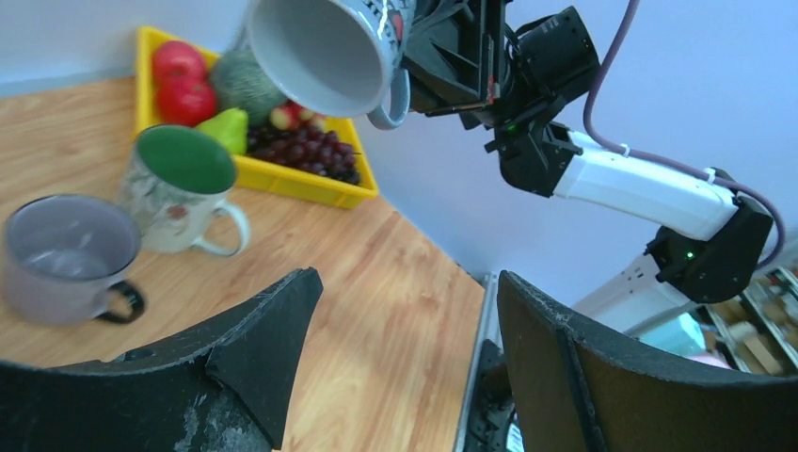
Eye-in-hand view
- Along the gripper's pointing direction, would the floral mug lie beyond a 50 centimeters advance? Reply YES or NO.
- NO
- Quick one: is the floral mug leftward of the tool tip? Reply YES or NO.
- YES
